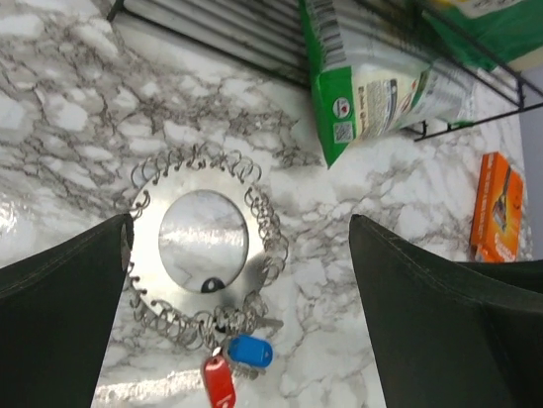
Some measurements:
Prompt: How much distance lies between the blue key at (249, 351) and the red key at (217, 373), point to point?
[a] 1.3 inches
[b] 0.6 inches
[c] 0.3 inches
[d] 0.1 inches
Response: [a]

Prompt: How wide do my fingers need to spread to hold the blue key at (249, 351)?
[a] 0.8 inches
[b] 0.4 inches
[c] 0.2 inches
Response: [a]

Prompt: Camera distance of the red key at (217, 373)?
[a] 7.8 inches
[b] 30.7 inches
[c] 12.4 inches
[d] 19.5 inches
Response: [c]

Prompt: Where along the depth axis is the blue key at (249, 351), counting from the camera?
[a] 133.9 inches
[b] 13.0 inches
[c] 61.6 inches
[d] 28.3 inches
Response: [b]

